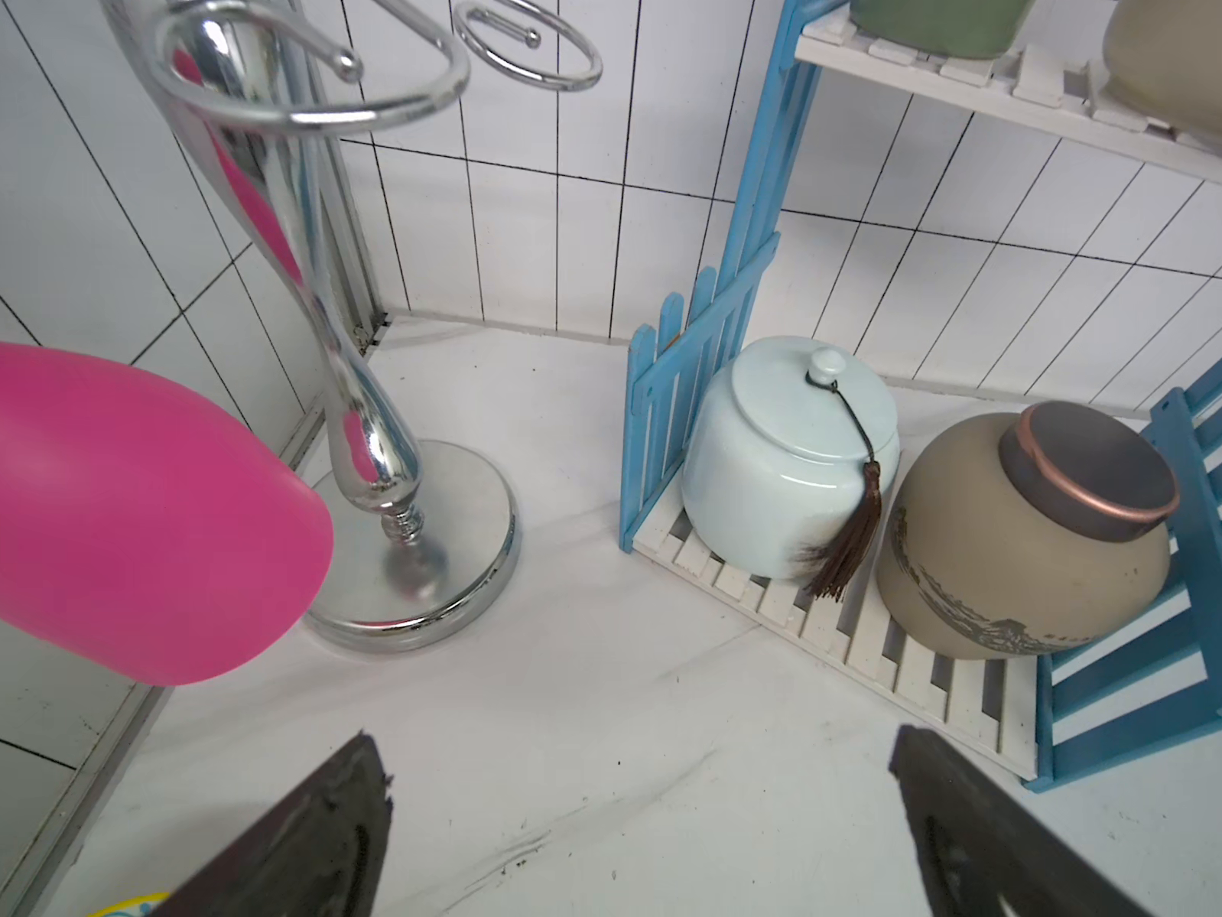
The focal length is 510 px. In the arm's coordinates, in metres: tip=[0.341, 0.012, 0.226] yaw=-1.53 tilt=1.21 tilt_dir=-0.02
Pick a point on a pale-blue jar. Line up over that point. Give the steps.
Pale-blue jar: pixel (785, 467)
Where the gripper would land: (567, 882)
Gap right in the image ≈ 0.103 m
Gap up in the image ≈ 0.163 m
Image right, in the arm's axes = (cos(yaw), sin(yaw)) = (cos(-1.53), sin(-1.53)) = (0.041, -0.999)
Image up, in the arm's axes = (-sin(yaw), cos(yaw)) = (0.999, 0.041)
Move = gap right × image right + gap up × image up = 0.103 × (0.041, -0.999) + 0.163 × (0.999, 0.041) = (0.167, -0.096) m
New position = tip + move = (0.341, 0.012) + (0.167, -0.096) = (0.508, -0.084) m
Distance to move = √(0.167² + (-0.096)²) = 0.193 m
Lined up to begin with (within 0.02 m)? 0.193 ≥ 0.02, so no
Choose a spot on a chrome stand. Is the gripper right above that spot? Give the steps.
Chrome stand: pixel (420, 540)
Where the gripper would land: (567, 882)
Gap right in the image ≈ -0.108 m
Gap up in the image ≈ 0.165 m
Image right, in the arm's axes = (cos(yaw), sin(yaw)) = (cos(-1.53), sin(-1.53)) = (0.041, -0.999)
Image up, in the arm's axes = (-sin(yaw), cos(yaw)) = (0.999, 0.041)
Move = gap right × image right + gap up × image up = -0.108 × (0.041, -0.999) + 0.165 × (0.999, 0.041) = (0.160, 0.115) m
New position = tip + move = (0.341, 0.012) + (0.160, 0.115) = (0.501, 0.127) m
Distance to move = √(0.160² + 0.115²) = 0.197 m
Lined up (within 0.02 m)? 0.197 ≥ 0.02, so no
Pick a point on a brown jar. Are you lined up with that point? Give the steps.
Brown jar: pixel (1016, 557)
Where the gripper would land: (567, 882)
Gap right in the image ≈ 0.204 m
Gap up in the image ≈ 0.109 m
Image right, in the arm's axes = (cos(yaw), sin(yaw)) = (cos(-1.53), sin(-1.53)) = (0.041, -0.999)
Image up, in the arm's axes = (-sin(yaw), cos(yaw)) = (0.999, 0.041)
Move = gap right × image right + gap up × image up = 0.204 × (0.041, -0.999) + 0.109 × (0.999, 0.041) = (0.117, -0.199) m
New position = tip + move = (0.341, 0.012) + (0.117, -0.199) = (0.458, -0.187) m
Distance to move = √(0.117² + (-0.199)²) = 0.231 m
Lined up (within 0.02 m)? 0.231 ≥ 0.02, so no
